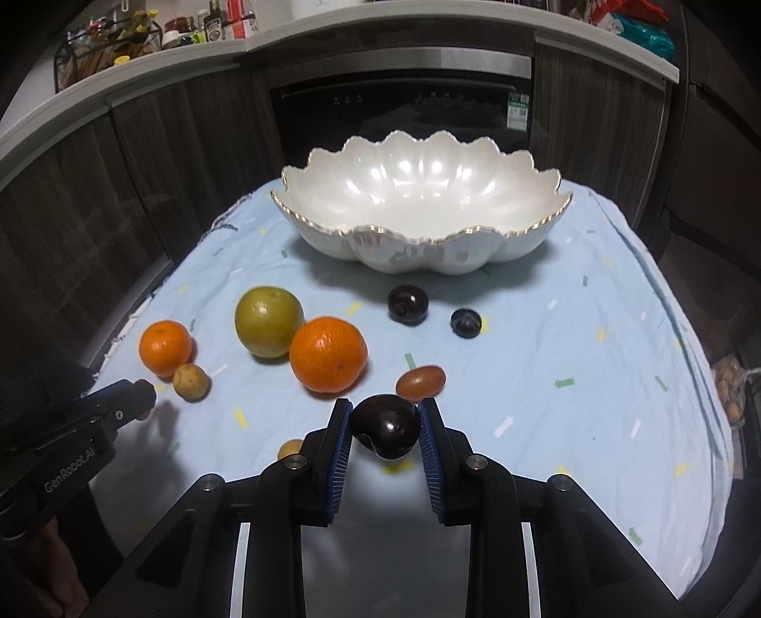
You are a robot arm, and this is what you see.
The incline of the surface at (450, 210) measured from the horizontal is 1°.
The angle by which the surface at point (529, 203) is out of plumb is 39°.
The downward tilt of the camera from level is 45°.
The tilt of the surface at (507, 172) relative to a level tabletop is 54°.
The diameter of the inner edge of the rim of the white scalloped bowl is 266 mm.
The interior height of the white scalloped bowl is 59 mm.
